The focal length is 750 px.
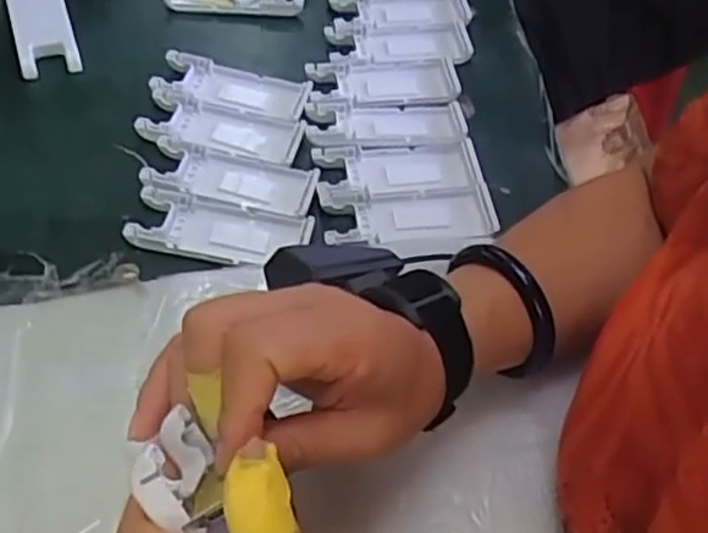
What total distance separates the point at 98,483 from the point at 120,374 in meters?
0.056

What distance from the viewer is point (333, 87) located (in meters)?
0.520

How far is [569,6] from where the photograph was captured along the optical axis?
0.891 meters

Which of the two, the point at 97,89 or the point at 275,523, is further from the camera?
the point at 97,89

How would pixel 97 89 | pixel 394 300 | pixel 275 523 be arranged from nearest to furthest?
1. pixel 275 523
2. pixel 394 300
3. pixel 97 89

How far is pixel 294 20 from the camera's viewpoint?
0.570m

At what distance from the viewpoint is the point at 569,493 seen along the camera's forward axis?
1.061ft

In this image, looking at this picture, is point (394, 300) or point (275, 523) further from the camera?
point (394, 300)

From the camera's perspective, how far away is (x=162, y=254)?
1.425 feet

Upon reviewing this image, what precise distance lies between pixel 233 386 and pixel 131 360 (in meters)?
0.155

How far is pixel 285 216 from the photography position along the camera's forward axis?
1.491ft

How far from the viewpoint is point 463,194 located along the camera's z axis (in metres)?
0.472

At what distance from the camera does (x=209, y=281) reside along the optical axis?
409mm

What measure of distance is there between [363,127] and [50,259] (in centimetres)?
21.0

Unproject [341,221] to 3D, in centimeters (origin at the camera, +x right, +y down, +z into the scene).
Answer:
(-0.8, -2.7, 45.3)

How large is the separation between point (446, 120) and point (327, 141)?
0.086 meters

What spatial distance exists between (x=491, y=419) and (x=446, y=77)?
0.263 meters

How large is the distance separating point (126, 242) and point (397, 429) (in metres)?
0.226

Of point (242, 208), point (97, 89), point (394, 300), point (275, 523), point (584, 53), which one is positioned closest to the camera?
point (275, 523)

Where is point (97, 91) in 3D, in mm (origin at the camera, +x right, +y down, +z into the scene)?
(-177, -121, 516)

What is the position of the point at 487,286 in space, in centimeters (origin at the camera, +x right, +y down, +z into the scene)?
(6.3, 1.0, 35.4)

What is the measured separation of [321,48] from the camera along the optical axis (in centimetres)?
54.0

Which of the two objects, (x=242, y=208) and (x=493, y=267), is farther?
(x=242, y=208)
